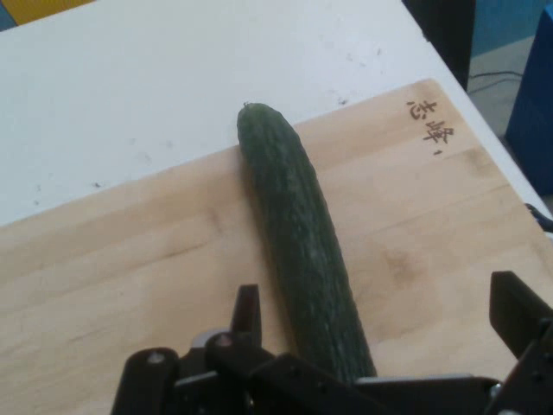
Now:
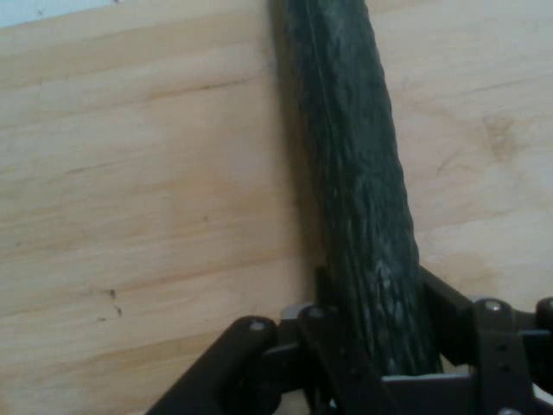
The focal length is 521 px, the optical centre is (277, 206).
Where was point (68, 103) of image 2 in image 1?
[65, 282]
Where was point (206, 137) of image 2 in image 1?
[176, 296]
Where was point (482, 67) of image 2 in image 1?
[380, 212]
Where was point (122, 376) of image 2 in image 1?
out of view
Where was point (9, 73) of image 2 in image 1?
[17, 263]
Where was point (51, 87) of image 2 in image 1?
[51, 271]
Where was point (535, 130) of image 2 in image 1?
[425, 258]
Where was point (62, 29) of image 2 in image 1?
[56, 221]
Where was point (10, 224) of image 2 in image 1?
[28, 391]
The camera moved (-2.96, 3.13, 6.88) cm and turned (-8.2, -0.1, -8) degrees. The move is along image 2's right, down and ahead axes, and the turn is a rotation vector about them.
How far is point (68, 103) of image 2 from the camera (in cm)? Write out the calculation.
In image 1: (65, 282)
Lens distortion: small
Without the rotation = (65, 282) rotated by (8.2, 0.1, 8) degrees = (64, 177)
Disparity in y = 177 - 103 = 74 px
Pixels from centre = 177 - 206 = -29 px
Depth = (focal length · move down - pixels from centre · move ahead) / disparity = (521 · 3.13 - (-29) · 6.88) / 74 = (1630.73 - (-199.52)) / 74 = 1830.25 / 74 = 24.7 cm
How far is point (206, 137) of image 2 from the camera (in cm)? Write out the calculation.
In image 1: (176, 296)
Lens distortion: small
Without the rotation = (176, 296) rotated by (8.2, 0.1, 8) degrees = (172, 206)
Disparity in y = 206 - 137 = 69 px
Pixels from centre = 206 - 206 = 0 px
Depth = (focal length · move down - pixels from centre · move ahead) / disparity = (521 · 3.13 - 0 · 6.88) / 69 = (1630.73 - 0) / 69 = 1630.73 / 69 = 23.6 cm
